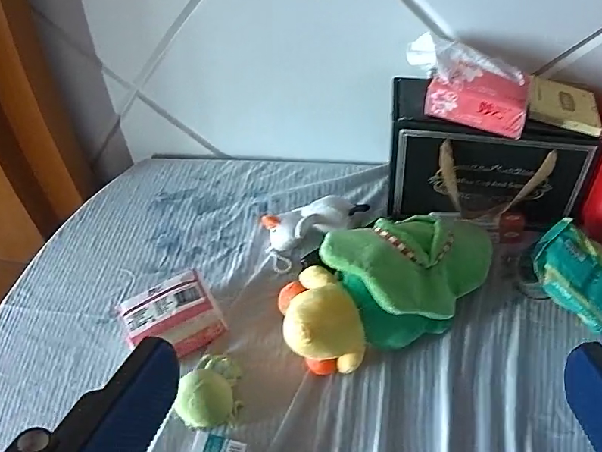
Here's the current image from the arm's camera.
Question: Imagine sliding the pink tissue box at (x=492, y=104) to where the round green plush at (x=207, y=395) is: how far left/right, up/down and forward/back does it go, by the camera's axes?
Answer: left by 31.7 cm, down by 32.1 cm, back by 5.9 cm

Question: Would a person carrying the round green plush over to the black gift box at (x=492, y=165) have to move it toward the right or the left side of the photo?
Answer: right

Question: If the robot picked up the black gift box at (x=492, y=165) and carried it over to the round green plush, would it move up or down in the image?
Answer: down

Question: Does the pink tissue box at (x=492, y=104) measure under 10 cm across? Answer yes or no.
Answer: yes

